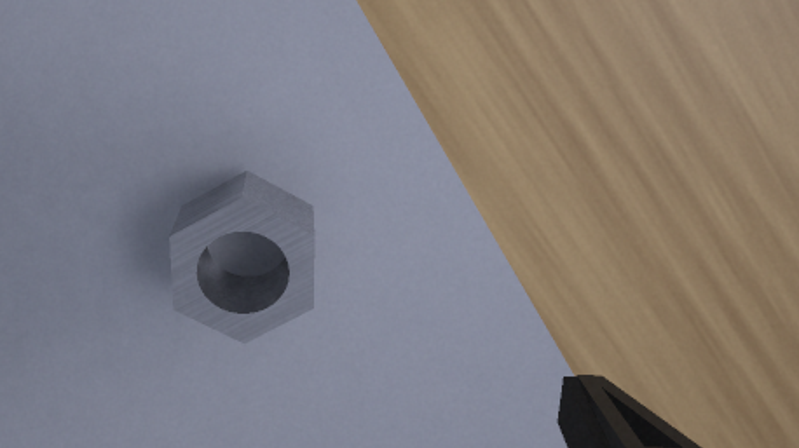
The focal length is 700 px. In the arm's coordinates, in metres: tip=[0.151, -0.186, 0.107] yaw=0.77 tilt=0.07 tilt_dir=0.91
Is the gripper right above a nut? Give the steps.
Nut: at (238, 293)
Going straight down, the gripper lands at: (274, 215)
Offset right in the image: about -0.007 m
Offset up in the image: about -0.013 m
Image right, in the arm's axes = (cos(yaw), sin(yaw)) = (cos(0.77), sin(0.77)) = (0.718, 0.696)
Image up, in the arm's axes = (-sin(yaw), cos(yaw)) = (-0.696, 0.718)
Move = offset right * image right + offset up * image up = -0.007 * (0.718, 0.696) + (-0.013) * (-0.696, 0.718) = (0.004, -0.014) m
New position = tip + move = (0.151, -0.186) + (0.004, -0.014) = (0.155, -0.200) m
Length of the move = sqrt(0.004^2 + (-0.014)^2) = 0.015 m
Lined up (within 0.02 m)? 0.015 < 0.02, so yes
